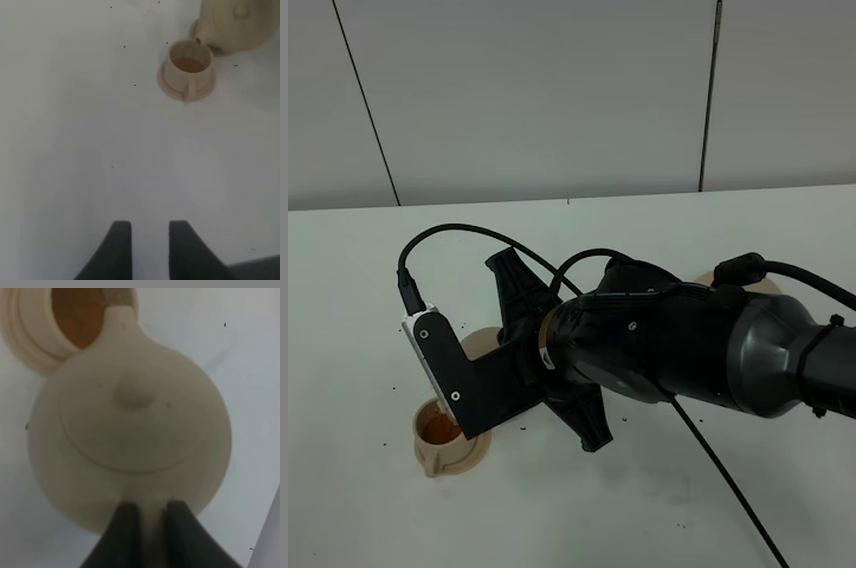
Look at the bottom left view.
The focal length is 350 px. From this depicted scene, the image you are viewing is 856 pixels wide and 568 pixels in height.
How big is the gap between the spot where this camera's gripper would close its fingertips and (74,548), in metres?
0.168

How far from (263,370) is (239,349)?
0.051 m

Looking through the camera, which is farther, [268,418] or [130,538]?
[268,418]

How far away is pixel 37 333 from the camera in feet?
0.653

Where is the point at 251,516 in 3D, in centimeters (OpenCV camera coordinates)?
(13.3, 10.7, 43.1)

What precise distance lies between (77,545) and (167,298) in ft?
0.664

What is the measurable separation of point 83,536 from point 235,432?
0.192 meters

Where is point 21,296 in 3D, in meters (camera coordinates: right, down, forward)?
(-0.065, -0.072, 0.196)

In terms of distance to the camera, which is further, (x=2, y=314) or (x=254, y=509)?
(x=254, y=509)

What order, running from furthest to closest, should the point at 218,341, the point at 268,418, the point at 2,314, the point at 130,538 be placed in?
the point at 268,418, the point at 218,341, the point at 2,314, the point at 130,538

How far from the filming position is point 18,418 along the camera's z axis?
0.221m

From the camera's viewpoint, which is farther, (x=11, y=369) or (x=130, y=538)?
(x=11, y=369)

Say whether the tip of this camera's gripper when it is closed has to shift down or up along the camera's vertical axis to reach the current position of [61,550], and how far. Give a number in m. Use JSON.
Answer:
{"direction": "down", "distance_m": 0.060}

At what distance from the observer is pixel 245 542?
43.7 centimetres

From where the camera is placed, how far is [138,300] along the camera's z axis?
0.265 m

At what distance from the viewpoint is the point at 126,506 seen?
11.2 cm

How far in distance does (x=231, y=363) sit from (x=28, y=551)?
245 millimetres

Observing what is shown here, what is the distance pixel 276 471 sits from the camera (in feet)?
1.466

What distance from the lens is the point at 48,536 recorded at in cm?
25.2

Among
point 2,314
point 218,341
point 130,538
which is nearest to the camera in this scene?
point 130,538

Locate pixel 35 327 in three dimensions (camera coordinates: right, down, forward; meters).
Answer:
(-0.057, -0.055, 0.196)

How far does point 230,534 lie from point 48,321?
0.323 meters

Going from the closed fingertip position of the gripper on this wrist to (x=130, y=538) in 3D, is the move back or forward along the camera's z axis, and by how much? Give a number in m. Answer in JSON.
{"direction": "back", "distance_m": 0.028}

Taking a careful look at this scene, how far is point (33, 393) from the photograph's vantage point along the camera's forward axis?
22.3 centimetres

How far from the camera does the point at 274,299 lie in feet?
1.229

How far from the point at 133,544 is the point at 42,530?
0.172m

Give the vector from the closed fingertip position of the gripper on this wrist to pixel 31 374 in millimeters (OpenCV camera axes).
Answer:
(-68, -63, 100)
